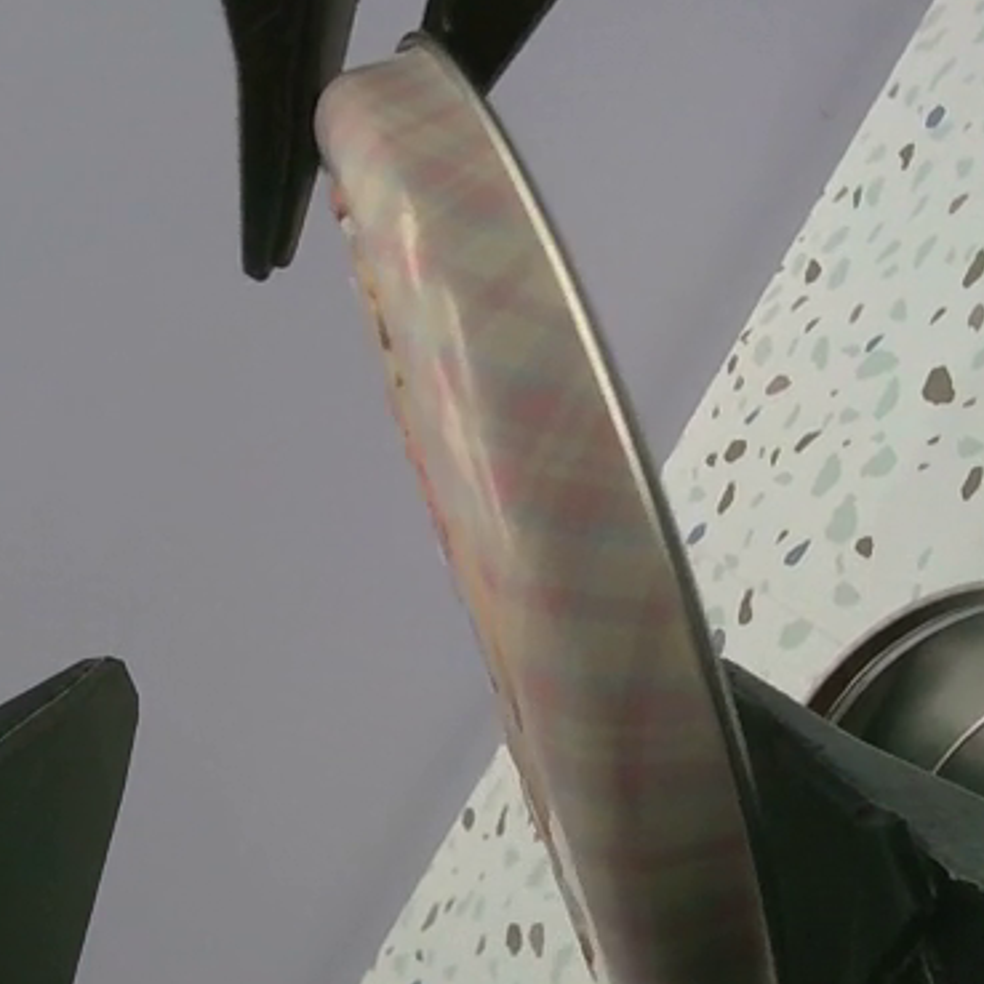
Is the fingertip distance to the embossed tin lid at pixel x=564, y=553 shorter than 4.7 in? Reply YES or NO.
YES
